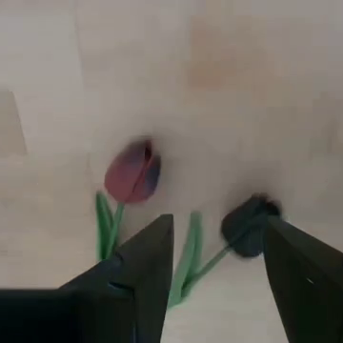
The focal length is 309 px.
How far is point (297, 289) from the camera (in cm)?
7.8
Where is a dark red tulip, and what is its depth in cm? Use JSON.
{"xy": [132, 172], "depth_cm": 19.2}
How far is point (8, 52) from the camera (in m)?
0.200
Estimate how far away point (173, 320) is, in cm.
28.1
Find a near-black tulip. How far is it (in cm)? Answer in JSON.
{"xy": [245, 227], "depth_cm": 20.9}
